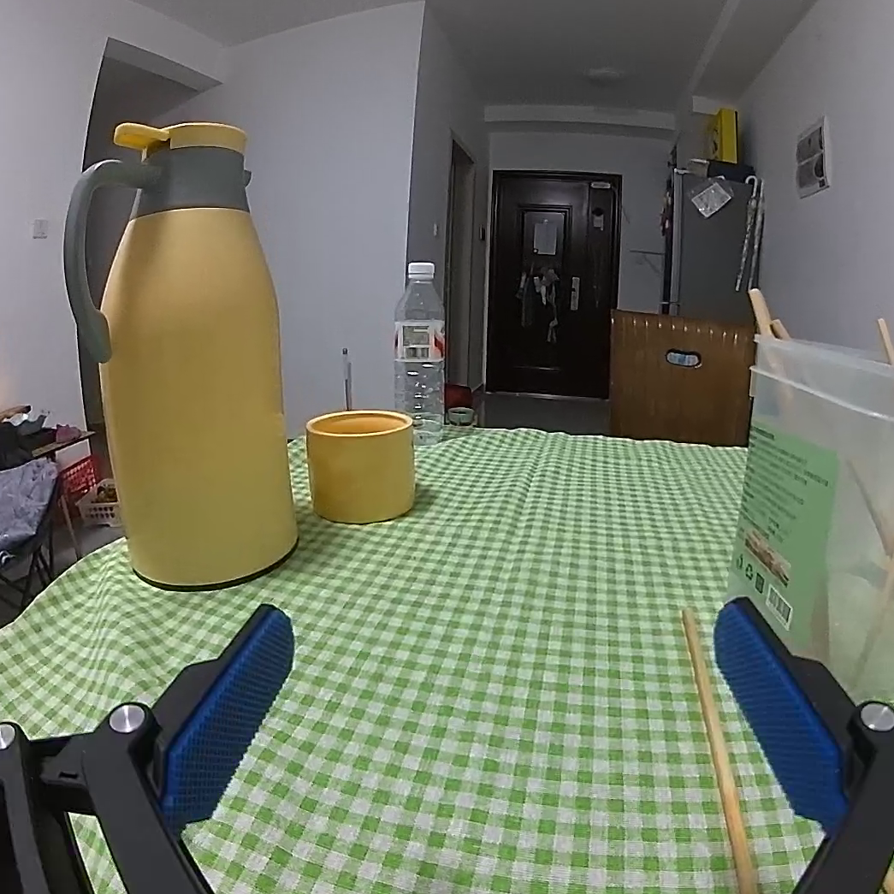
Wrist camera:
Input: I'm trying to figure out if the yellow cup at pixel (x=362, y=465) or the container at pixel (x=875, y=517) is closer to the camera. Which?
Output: container
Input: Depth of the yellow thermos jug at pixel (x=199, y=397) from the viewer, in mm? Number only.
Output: 282
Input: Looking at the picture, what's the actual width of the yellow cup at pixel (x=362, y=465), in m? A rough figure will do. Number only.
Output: 0.09
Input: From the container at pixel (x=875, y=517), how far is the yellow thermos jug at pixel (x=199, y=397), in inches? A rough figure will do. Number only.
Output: 14
